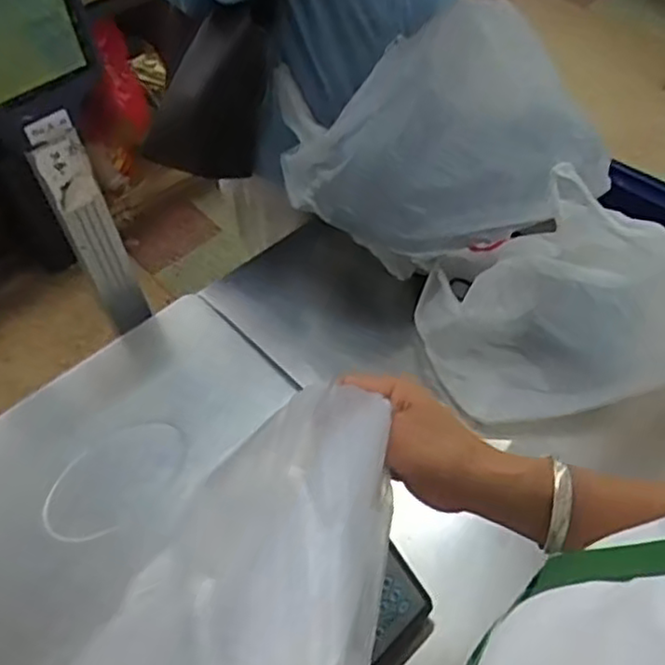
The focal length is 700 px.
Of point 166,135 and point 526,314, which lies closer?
point 526,314

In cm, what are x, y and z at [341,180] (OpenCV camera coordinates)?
(1.0, -16.3, 75.1)

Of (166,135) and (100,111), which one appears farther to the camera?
(100,111)

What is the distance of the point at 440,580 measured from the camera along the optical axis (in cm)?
70.6

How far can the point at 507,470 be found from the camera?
1.371 ft

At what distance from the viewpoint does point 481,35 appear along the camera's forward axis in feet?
2.337

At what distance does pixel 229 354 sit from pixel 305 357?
229 millimetres

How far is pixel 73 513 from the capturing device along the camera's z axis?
1.884ft

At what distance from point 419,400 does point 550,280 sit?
326 mm

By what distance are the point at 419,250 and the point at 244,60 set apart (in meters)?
0.303

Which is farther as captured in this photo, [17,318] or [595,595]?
[17,318]

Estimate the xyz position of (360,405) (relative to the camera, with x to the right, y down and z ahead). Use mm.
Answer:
(16, 42, 403)

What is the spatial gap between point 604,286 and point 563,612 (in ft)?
1.394

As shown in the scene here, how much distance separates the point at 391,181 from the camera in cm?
76.6

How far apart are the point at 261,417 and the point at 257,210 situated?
518 mm

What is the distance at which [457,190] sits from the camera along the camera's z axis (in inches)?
31.22

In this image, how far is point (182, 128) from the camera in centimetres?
90.8

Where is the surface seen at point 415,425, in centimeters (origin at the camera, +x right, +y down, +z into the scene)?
(5.1, 5.7, 42.6)

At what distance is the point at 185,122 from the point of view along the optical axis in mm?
900

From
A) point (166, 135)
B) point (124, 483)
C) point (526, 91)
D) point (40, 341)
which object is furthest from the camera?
point (40, 341)

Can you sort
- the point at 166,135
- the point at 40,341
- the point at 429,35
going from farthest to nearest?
the point at 40,341 → the point at 166,135 → the point at 429,35

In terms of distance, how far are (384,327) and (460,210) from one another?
18.5cm

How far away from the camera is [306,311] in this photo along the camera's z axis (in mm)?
918
